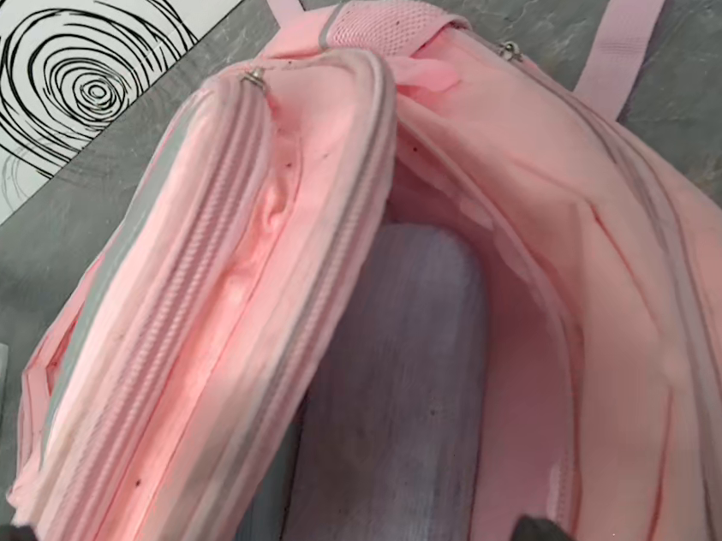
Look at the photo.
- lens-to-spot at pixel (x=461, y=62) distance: 9.4 inches
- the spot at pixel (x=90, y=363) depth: 5.5 inches
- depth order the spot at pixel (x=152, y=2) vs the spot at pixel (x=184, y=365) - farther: the spot at pixel (x=152, y=2)
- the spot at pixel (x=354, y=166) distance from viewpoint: 5.6 inches
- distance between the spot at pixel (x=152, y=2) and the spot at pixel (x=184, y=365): 21.7 inches
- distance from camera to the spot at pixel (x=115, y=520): 5.4 inches
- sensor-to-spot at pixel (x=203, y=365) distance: 5.6 inches
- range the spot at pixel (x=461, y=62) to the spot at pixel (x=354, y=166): 4.7 inches
